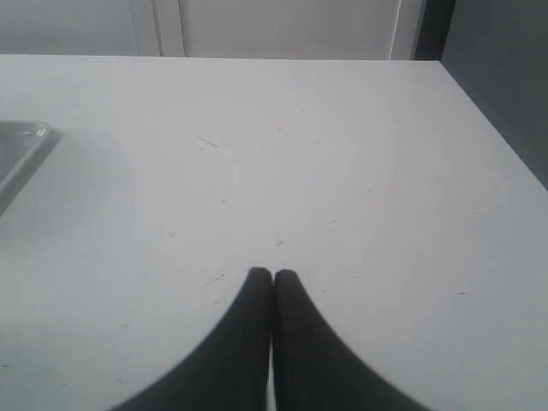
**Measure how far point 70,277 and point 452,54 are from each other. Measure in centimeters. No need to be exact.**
Roughly 100 cm in a straight line.

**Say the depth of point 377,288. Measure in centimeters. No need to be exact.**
Its depth is about 33 cm.

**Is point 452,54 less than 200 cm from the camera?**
yes

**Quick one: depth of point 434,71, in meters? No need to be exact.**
Somewhere near 0.67 m.

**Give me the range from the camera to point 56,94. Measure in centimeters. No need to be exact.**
About 59 cm.

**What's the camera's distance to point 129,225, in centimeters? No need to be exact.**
38 cm.

